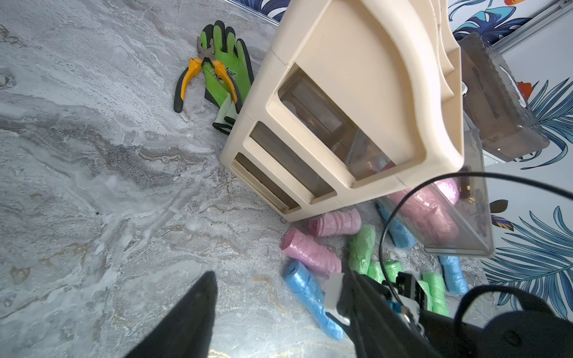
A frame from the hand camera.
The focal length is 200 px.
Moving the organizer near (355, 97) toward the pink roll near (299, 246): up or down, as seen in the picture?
down
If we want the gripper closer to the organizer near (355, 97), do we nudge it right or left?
right
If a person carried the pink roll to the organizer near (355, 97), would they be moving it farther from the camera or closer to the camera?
closer
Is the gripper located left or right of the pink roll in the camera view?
left
